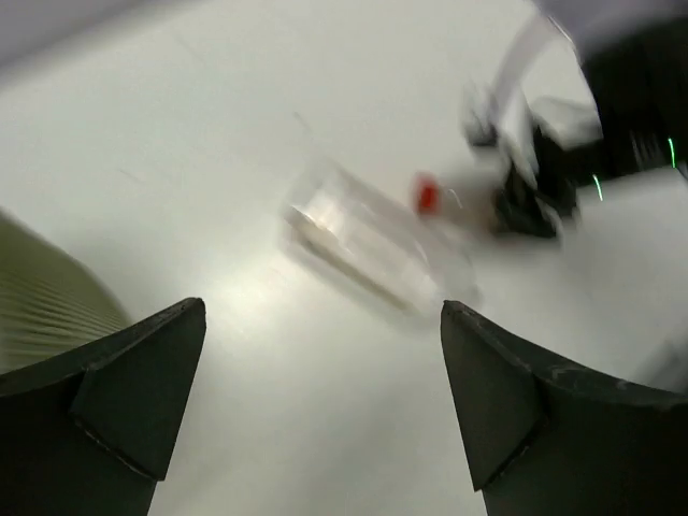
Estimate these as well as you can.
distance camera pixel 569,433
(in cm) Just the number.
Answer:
6.5
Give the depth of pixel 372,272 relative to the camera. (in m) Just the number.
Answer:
0.460
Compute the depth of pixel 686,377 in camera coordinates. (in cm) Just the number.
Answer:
49.2
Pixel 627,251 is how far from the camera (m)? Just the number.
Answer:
0.518
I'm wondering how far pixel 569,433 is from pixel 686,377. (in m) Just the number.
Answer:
0.580
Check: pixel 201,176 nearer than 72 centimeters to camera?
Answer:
yes
